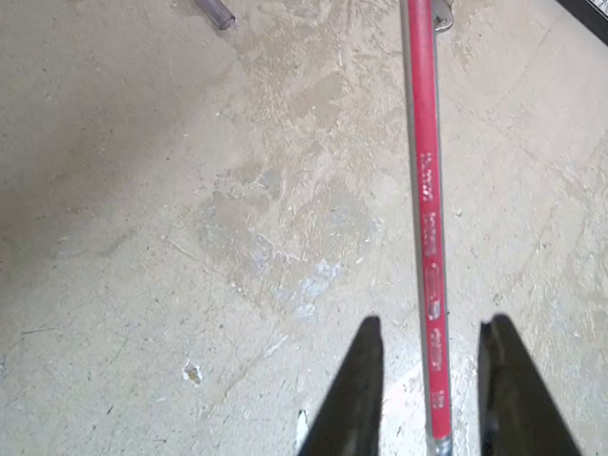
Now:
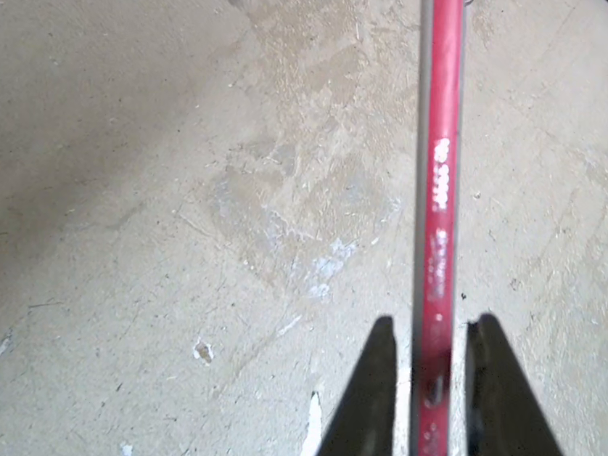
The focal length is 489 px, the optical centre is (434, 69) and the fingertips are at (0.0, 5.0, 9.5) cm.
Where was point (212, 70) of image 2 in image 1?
[200, 100]
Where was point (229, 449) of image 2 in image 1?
out of view
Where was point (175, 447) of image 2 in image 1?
out of view
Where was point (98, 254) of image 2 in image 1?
[89, 280]
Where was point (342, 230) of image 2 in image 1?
[328, 251]
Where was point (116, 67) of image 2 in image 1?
[107, 100]
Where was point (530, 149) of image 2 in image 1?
[510, 167]
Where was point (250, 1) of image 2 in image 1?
[236, 33]
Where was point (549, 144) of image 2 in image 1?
[528, 162]
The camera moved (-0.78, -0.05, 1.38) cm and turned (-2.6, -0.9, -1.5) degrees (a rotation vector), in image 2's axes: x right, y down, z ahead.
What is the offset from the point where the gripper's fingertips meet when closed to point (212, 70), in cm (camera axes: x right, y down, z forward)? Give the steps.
Match in image 1: (200, 100)
Lens distortion: small
With the camera's turn undone = (200, 100) rotated by (2.6, 0.9, 1.5) degrees = (209, 72)
Parallax in x = 209 - 212 = -3 px, too small to triangulate
Estimated depth ≈ 24.9 cm
Right of the camera = (x - centre x) * depth / focal length = (212 - 434) * 24.9 / 489 = -11.3 cm
Down from the camera = (y - centre y) * depth / focal length = (70 - 69) * 24.9 / 489 = 0.1 cm
Offset = (right, down, depth) - fingertips = (-11.3, 0.1, 24.9) - (0.0, 5.0, 9.5) = (-11.3, -4.9, 15.4) cm
Would the fingertips close on that exact spot? no
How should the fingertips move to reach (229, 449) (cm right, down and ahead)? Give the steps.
Match in image 1: out of view, so can't triangulate
Estimated depth ≈ 20.3 cm
Right of the camera ≈ -8.5 cm
Down from the camera ≈ 14.8 cm
Offset = (right, down, depth) - fingertips = (-8.5, 14.8, 20.3) - (0.0, 5.0, 9.5) = (-8.5, 9.8, 10.8) cm
Would the fingertips close on that exact spot? no
